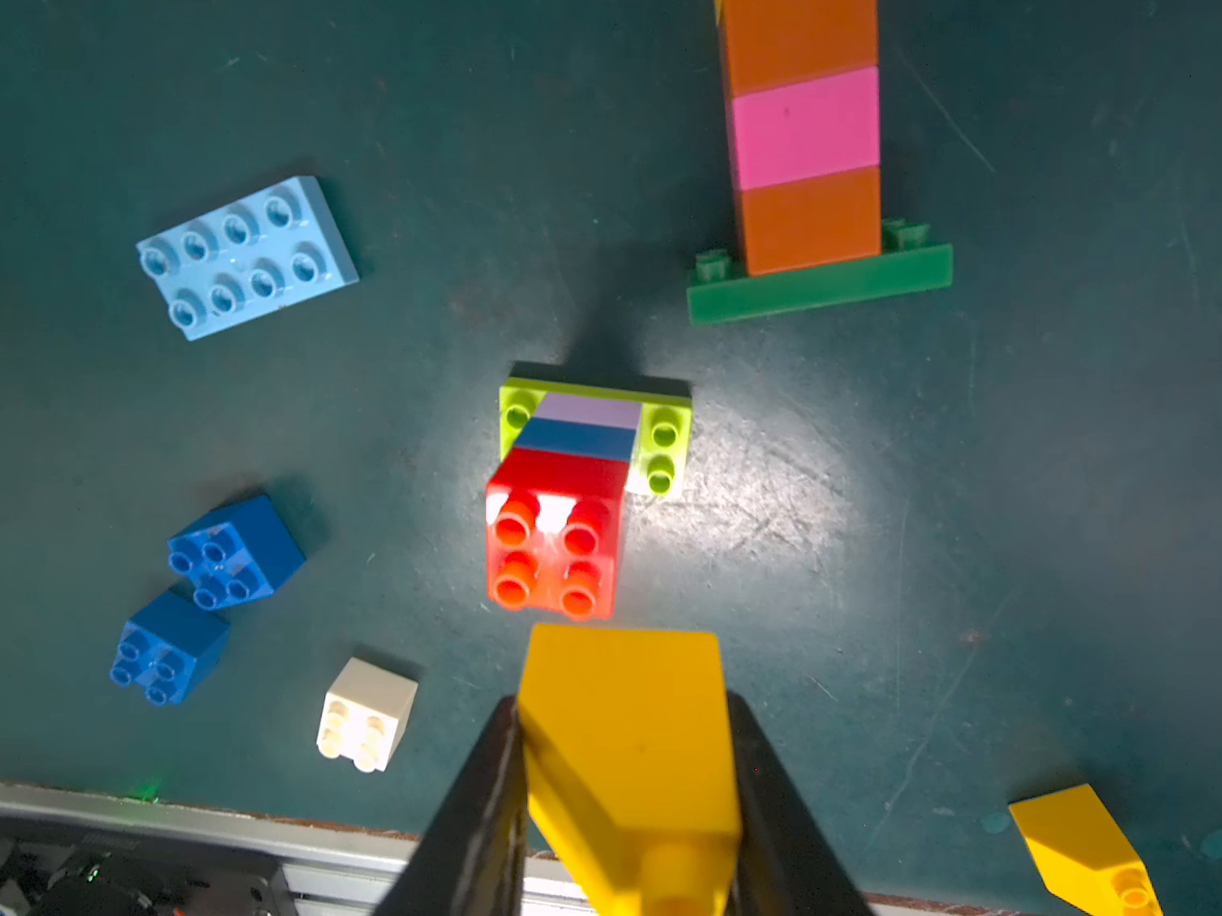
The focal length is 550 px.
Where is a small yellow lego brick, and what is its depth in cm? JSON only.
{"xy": [1084, 857], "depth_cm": 20.3}
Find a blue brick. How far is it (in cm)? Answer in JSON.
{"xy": [257, 255], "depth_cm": 17.6}
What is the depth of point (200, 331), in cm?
19.0
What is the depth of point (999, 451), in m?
0.178
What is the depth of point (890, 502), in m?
0.189
